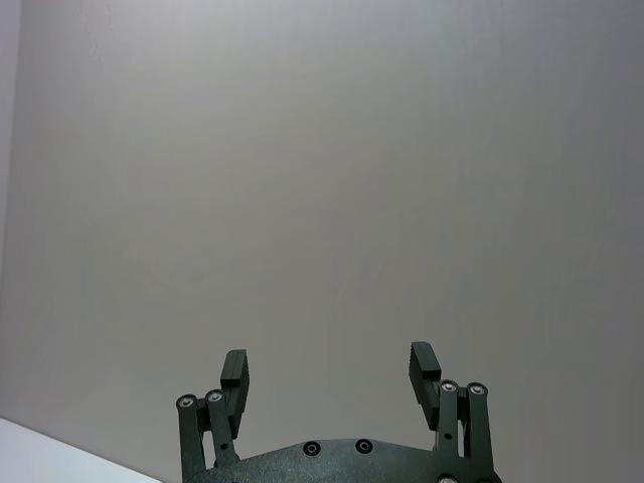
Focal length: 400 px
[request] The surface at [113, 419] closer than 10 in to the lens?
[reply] no
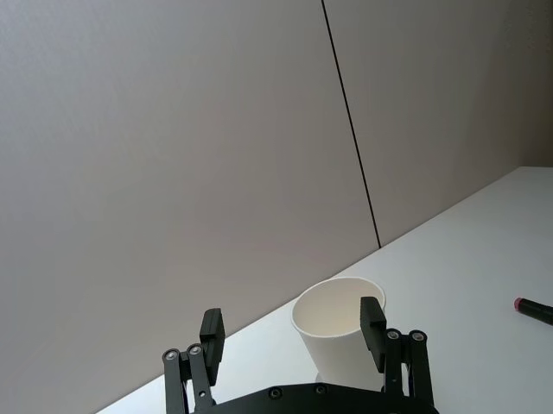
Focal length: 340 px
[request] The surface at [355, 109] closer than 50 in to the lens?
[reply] yes
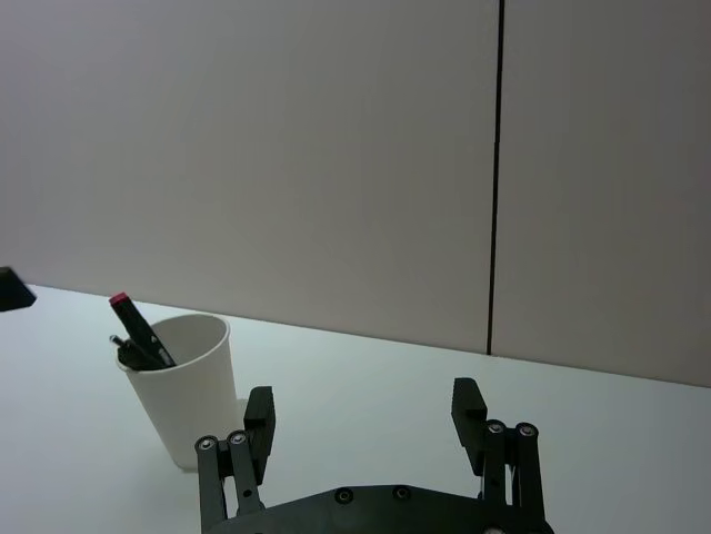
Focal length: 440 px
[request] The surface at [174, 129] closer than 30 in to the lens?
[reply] yes
